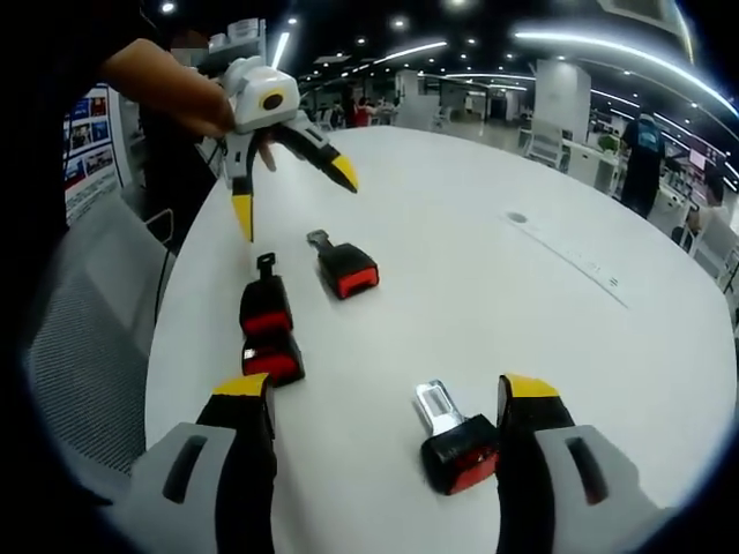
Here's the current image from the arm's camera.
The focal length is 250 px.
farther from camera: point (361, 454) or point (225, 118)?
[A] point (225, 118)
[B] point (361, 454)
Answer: A
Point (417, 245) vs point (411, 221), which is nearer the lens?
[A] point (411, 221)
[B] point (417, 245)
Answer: B
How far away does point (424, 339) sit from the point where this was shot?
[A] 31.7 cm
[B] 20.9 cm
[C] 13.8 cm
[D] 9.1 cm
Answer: B
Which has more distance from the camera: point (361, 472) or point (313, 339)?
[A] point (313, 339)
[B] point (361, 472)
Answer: A
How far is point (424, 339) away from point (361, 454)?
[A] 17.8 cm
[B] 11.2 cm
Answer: B
